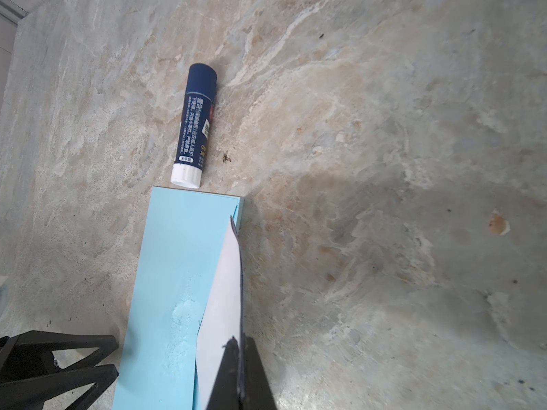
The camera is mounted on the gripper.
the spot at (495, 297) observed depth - 5.2 inches.
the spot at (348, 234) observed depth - 6.2 inches.
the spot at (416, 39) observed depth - 6.5 inches.
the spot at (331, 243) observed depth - 6.3 inches.
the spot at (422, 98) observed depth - 6.2 inches.
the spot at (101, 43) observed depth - 12.1 inches.
